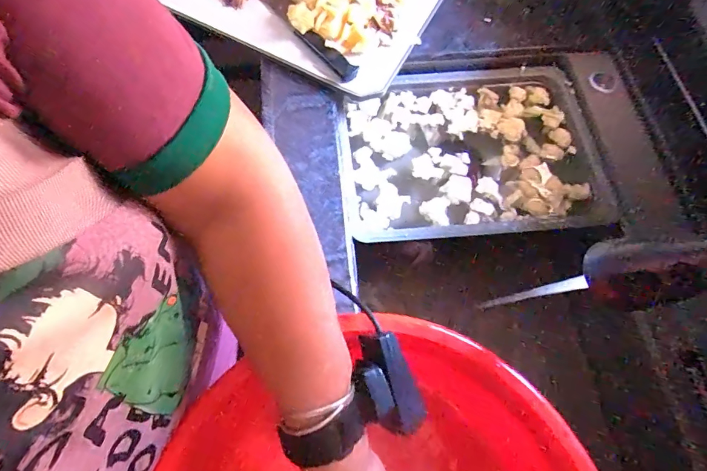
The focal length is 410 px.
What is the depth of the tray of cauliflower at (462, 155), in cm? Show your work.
Edges: (341, 179), (601, 160)
True size ~ 35.7 cm
Size in the image = sqrt((601 - 341)**2 + (179 - 160)**2) = 261 px
Depth = focal length * true size / size in the image = 410 * 35.7 / 261 = 56.1 cm
